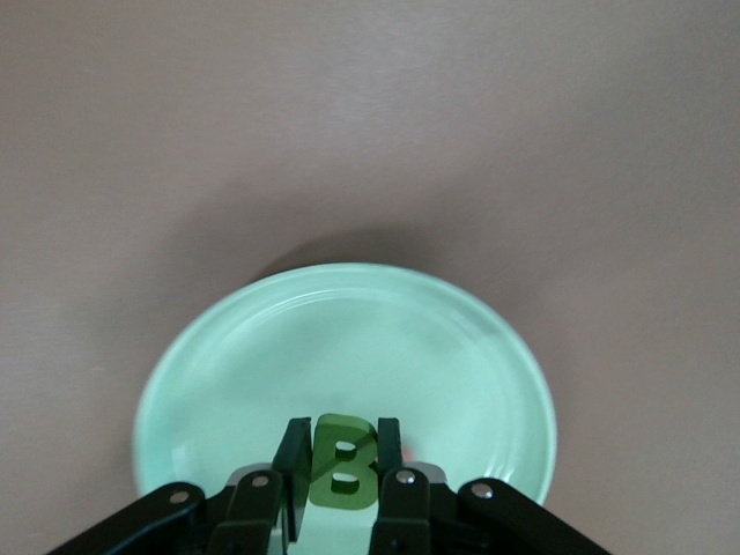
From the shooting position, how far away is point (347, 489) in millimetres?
149

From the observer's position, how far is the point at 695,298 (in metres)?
0.223

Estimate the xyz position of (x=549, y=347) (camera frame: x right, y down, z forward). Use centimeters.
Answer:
(9.0, 3.5, 22.7)

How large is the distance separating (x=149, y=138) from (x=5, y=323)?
4.58 inches

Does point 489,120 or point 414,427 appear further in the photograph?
point 414,427

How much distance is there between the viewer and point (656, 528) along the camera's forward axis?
25.9cm

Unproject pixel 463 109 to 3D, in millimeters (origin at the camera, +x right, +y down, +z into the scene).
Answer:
(40, -75, 196)

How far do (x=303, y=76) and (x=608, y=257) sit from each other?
0.541 ft

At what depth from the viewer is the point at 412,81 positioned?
19.3cm

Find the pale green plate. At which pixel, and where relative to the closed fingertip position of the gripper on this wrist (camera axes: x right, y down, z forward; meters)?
(347, 348), offset (-0.002, -0.026, 0.056)

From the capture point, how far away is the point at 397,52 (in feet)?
0.621

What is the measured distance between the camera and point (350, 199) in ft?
0.671

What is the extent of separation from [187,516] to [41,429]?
0.179 meters

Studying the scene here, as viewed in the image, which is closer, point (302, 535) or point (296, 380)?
point (296, 380)

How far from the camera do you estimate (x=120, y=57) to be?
0.186 m

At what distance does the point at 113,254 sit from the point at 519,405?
0.206 metres

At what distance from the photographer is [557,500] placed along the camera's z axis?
251 mm

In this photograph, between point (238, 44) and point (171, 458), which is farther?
point (171, 458)
